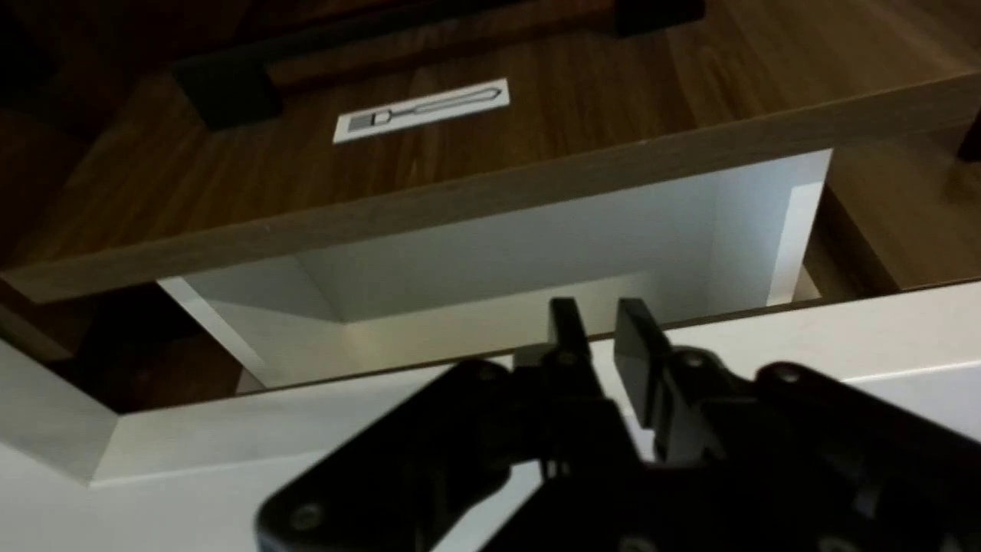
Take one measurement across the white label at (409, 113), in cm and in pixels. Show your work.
Real size ≈ 7.3 cm
Edges: (334, 130), (509, 91)
Size in pixels = √((509 − 334)² + (130 − 91)²) = 179 px
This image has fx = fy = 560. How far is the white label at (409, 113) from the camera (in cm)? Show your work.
Depth = focal length × real size ÷ size in pixels = 560 × 7.3 ÷ 179 = 22.8 cm
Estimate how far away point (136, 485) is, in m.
0.270
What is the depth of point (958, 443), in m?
0.099
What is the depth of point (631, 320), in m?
0.157
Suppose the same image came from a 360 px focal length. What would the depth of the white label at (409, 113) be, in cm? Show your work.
Depth = focal length × real size ÷ size in pixels = 360 × 7.3 ÷ 179 = 14.7 cm
